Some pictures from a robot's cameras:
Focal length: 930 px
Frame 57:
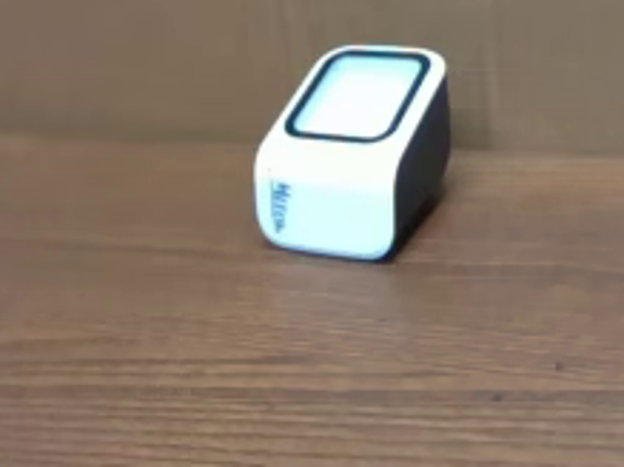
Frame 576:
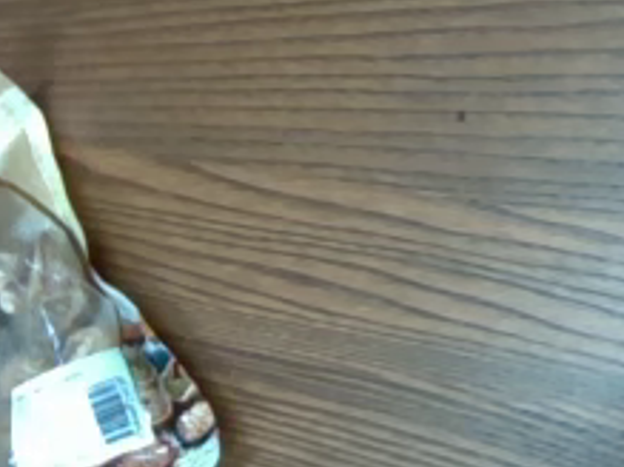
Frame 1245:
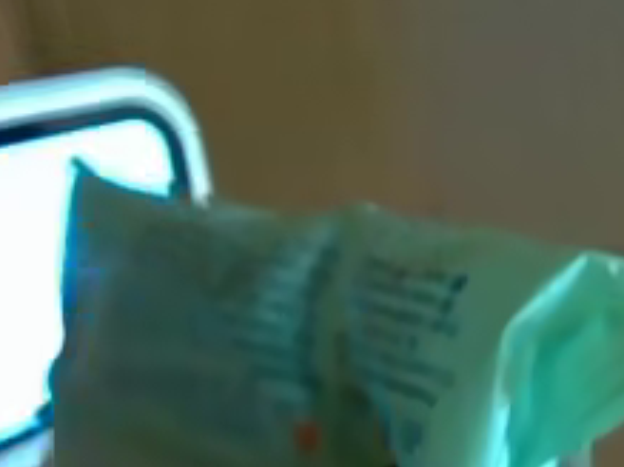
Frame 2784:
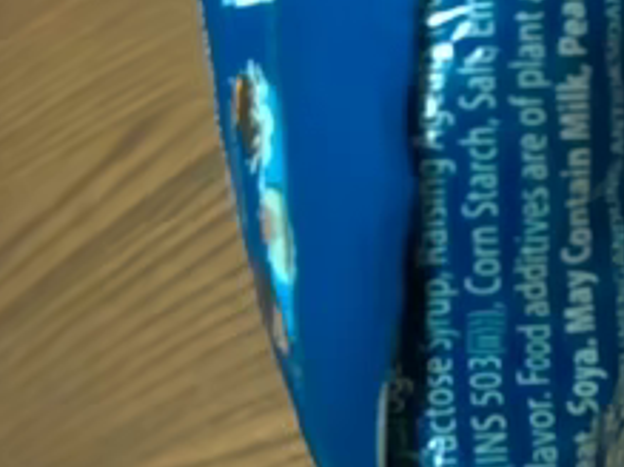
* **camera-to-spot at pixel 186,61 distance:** 13.7 in
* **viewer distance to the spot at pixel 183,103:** 13.8 in
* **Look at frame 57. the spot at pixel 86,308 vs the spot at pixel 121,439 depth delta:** 4.1 in
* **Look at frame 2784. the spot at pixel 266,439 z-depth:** 13.9 in
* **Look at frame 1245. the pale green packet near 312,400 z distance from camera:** 4.1 in
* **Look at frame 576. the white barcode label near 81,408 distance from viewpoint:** 14.6 in
